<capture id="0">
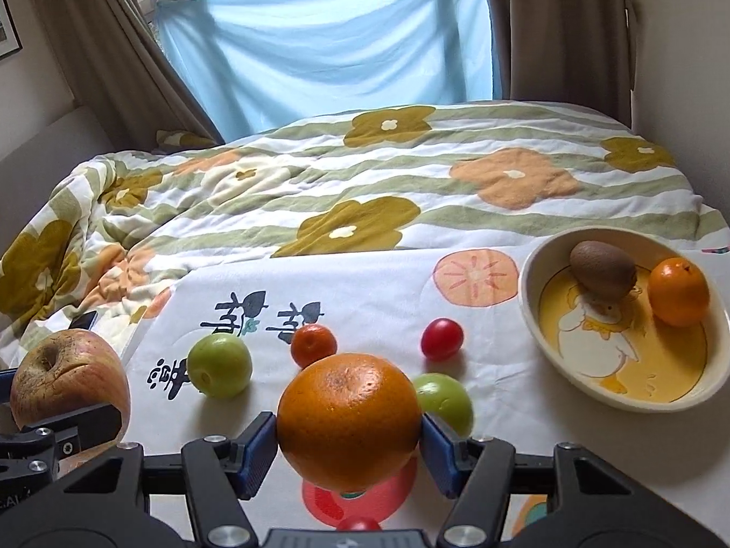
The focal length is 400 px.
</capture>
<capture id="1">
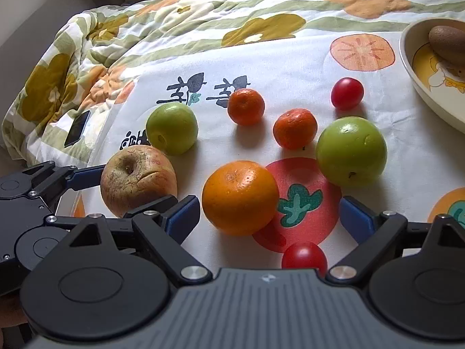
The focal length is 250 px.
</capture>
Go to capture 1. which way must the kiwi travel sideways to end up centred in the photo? Left
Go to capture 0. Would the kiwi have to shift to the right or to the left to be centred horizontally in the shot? Left
